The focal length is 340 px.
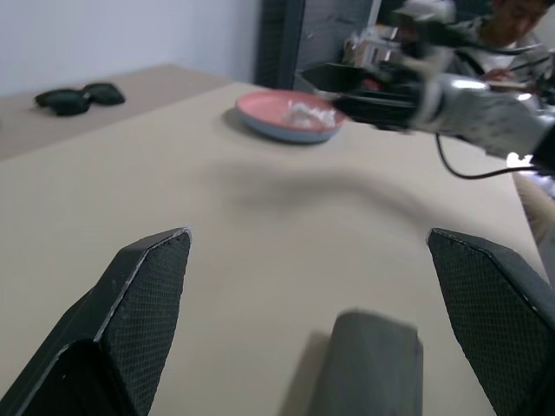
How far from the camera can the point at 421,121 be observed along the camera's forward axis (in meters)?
0.336

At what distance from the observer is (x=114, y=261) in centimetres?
7.3

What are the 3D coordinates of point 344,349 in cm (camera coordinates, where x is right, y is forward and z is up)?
(4.0, 21.0, -8.5)

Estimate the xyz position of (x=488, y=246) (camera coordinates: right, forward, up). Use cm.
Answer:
(4.8, 7.8, -0.8)

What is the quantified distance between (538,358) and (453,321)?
28 mm

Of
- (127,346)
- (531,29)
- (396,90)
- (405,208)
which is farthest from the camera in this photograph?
(531,29)

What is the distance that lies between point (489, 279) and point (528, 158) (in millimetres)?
344

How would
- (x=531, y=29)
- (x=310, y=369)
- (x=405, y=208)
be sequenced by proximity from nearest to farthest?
(x=310, y=369), (x=405, y=208), (x=531, y=29)

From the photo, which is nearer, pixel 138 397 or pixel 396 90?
pixel 138 397

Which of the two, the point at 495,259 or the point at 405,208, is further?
the point at 405,208

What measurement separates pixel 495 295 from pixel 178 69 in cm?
89.5

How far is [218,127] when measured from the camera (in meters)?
0.551

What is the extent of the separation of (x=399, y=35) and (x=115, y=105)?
1.537ft

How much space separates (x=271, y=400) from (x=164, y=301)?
15.0 centimetres

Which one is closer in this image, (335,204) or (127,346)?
(127,346)

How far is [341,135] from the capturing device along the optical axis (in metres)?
0.588

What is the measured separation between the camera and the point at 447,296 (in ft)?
0.296

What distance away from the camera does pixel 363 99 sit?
32.8cm

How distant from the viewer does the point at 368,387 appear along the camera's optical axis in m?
0.187

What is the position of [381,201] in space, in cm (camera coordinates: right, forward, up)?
(12.5, 42.2, 1.1)

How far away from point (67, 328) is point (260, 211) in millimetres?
309

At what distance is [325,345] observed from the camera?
9.30 inches

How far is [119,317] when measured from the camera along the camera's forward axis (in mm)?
61
